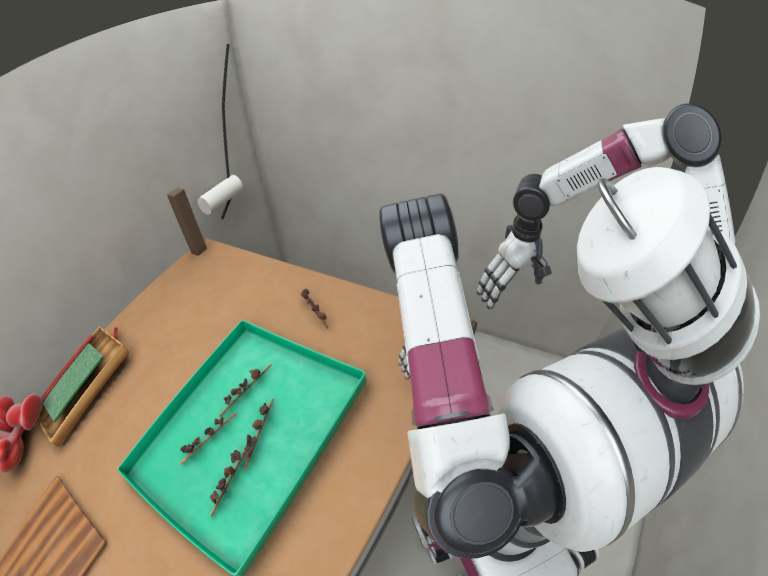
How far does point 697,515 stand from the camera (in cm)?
80.7

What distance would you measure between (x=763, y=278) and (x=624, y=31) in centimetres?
102.3

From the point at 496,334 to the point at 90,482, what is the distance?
203.6 centimetres

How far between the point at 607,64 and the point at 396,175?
1046 millimetres

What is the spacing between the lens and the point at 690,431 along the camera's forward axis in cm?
26.8

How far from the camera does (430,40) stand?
1.173m

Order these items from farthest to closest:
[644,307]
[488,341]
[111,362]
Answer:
[488,341] > [111,362] > [644,307]

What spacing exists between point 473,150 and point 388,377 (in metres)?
0.980

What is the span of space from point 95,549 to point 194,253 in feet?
4.063

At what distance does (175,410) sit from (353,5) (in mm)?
1596

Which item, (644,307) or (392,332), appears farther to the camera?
(392,332)

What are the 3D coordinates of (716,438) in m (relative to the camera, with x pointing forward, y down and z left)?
(0.284, 0.178, -0.394)

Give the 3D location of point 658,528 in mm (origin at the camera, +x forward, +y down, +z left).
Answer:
(1017, 1022, -1166)

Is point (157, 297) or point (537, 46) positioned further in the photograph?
point (157, 297)

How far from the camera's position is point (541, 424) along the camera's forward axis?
0.320m

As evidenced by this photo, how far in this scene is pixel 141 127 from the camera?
4.108ft

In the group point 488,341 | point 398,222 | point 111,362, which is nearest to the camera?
point 398,222

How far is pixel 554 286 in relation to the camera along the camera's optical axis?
1658 millimetres

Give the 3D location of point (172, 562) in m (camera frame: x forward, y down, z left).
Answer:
(0.610, 0.662, 0.510)

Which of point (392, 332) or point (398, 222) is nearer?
point (398, 222)

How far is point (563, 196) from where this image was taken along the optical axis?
57.8 centimetres

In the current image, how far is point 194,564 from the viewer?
615mm

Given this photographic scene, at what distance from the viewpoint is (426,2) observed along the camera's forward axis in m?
1.070
